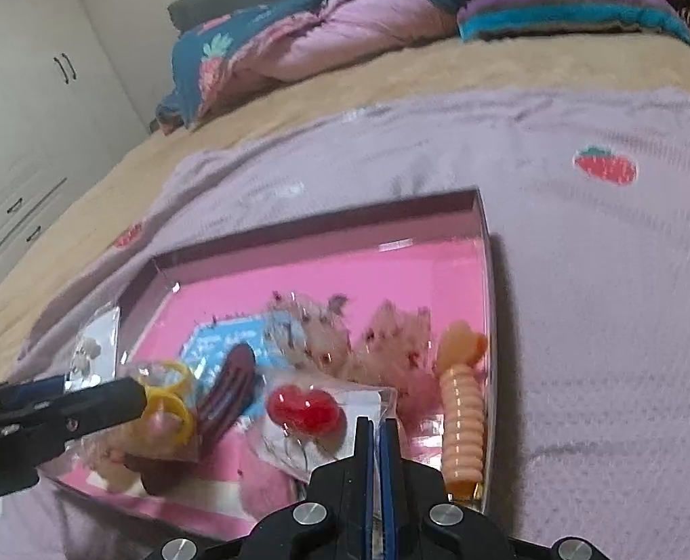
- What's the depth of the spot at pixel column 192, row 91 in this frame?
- ~119.3 centimetres
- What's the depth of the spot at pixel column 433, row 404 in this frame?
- ~18.2 centimetres
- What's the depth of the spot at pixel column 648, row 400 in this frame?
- ~14.5 centimetres
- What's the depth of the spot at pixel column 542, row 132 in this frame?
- ~37.5 centimetres
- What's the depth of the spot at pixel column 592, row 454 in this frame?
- ~14.0 centimetres
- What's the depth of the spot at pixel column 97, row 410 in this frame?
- ~14.1 centimetres
